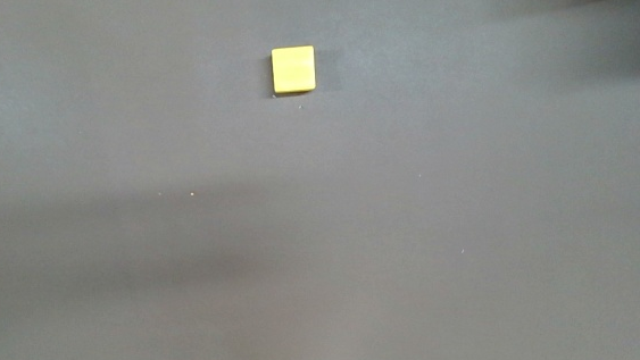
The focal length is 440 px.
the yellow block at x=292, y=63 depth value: 20.8 in.
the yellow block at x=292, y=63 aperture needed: 1.9 in.
